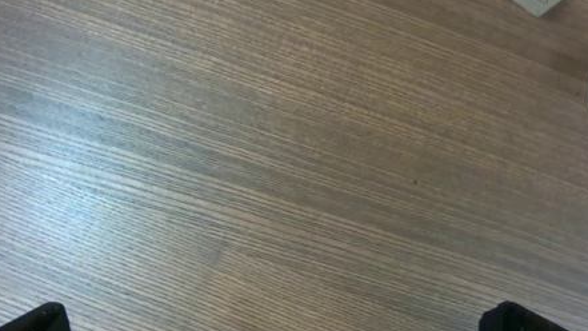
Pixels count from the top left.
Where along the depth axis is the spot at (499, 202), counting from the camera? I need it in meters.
0.263
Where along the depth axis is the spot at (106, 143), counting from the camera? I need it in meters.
0.237
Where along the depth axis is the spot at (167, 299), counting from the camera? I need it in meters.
0.225
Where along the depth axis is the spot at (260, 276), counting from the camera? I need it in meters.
0.234
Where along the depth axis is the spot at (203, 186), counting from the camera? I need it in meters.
0.240
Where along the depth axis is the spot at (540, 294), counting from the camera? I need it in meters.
0.255
